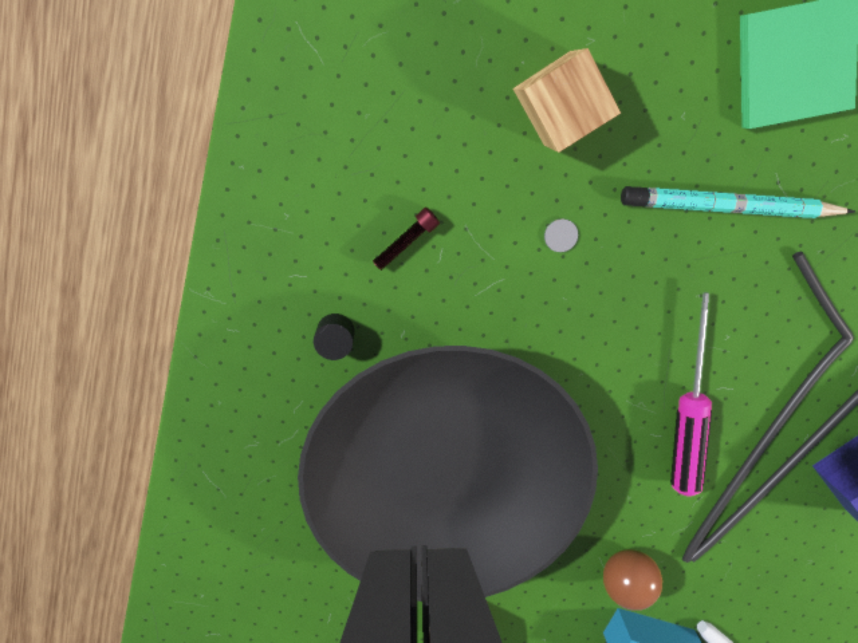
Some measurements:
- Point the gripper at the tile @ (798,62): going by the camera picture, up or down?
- Up
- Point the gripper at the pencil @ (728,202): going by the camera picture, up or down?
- Up
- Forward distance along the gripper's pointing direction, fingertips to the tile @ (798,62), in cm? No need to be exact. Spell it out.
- Twenty-six centimetres
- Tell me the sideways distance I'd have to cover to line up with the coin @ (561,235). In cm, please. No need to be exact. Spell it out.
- Right: eight centimetres
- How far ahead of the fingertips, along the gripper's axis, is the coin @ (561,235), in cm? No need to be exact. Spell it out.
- Twenty-six centimetres
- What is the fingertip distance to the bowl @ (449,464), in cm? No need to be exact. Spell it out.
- Thirty centimetres
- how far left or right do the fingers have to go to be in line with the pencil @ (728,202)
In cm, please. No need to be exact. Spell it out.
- Right: seventeen centimetres
